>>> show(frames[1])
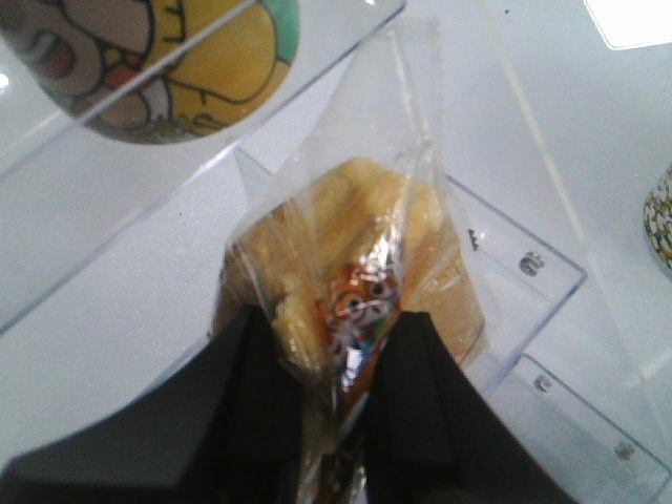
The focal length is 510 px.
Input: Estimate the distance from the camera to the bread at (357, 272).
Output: about 3.9 in
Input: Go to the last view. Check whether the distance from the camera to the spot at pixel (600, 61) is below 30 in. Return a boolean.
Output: true
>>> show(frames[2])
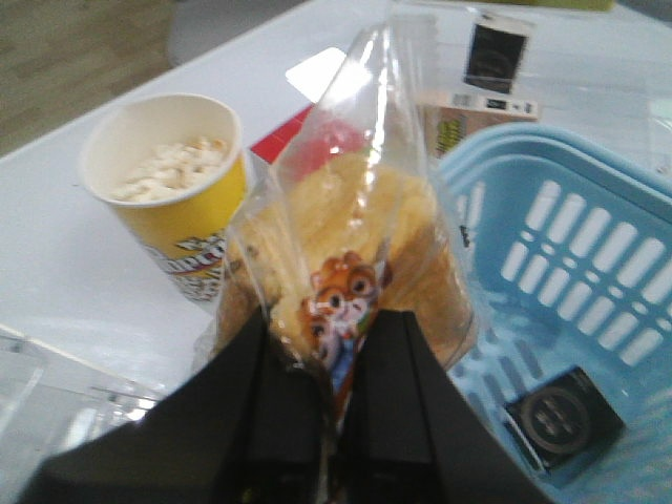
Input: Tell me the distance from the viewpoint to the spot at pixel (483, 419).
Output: about 16.3 in
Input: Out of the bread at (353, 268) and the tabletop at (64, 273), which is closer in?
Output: the bread
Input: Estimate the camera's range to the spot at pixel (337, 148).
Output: about 5.0 in
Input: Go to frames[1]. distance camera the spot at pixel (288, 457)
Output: about 2.9 in
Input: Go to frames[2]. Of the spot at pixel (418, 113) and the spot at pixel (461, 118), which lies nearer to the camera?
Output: the spot at pixel (418, 113)
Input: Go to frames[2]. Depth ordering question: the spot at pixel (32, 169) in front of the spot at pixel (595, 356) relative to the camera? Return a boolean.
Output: false
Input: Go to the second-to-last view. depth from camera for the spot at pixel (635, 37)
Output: about 15.2 in
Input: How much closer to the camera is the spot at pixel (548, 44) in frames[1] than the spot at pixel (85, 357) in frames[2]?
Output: 3.7 in
